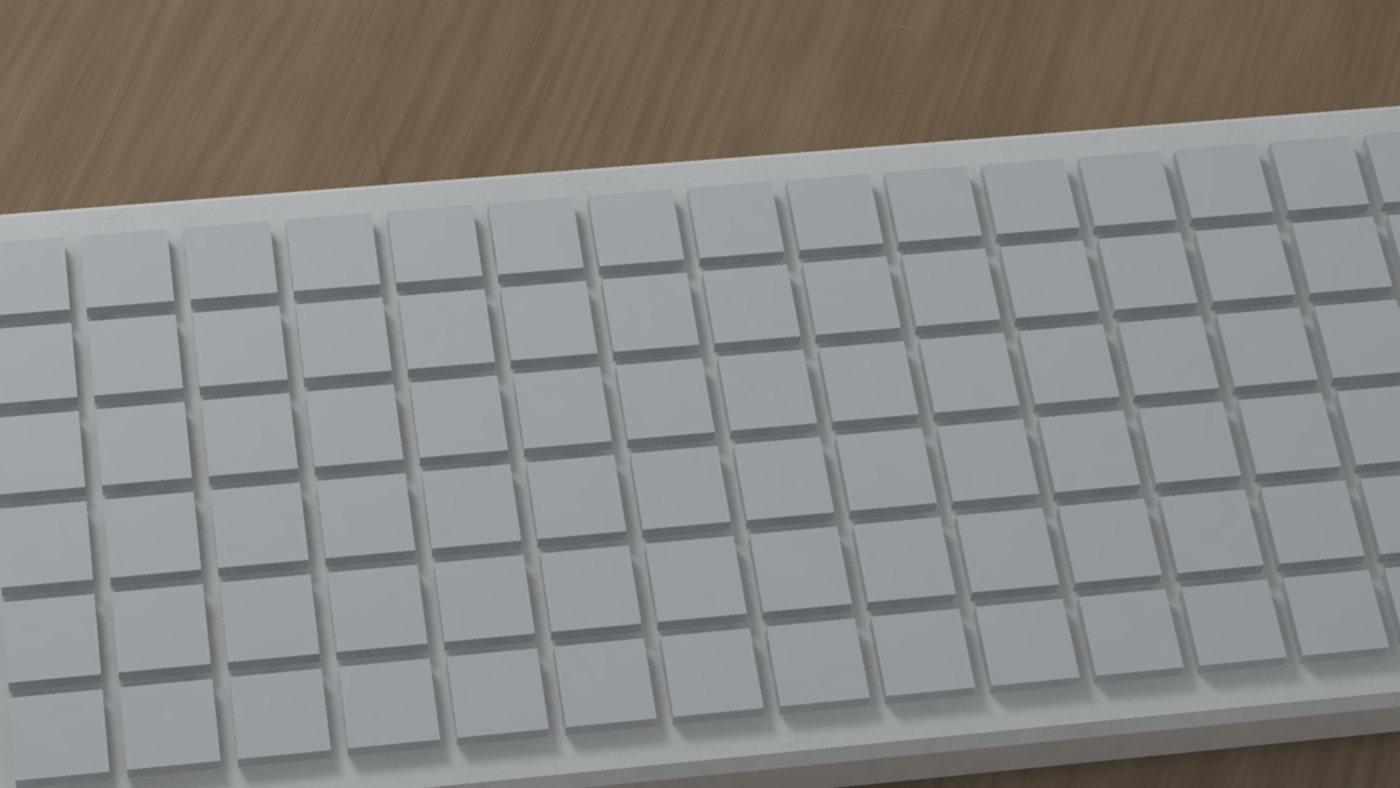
Q1. Using depth, how far is the keyboard at x=711, y=467 from pixel x=10, y=605, in centimetres? Just the number.
A1. 12.8

Q2. Using depth, how far is pixel x=1129, y=649 from pixel x=173, y=719, in centimetres? Just the number.
A2. 16.9

Q3. Using depth, how far is pixel x=846, y=605 from pixel x=1130, y=632, in centimetres? Just the number.
A3. 5.1

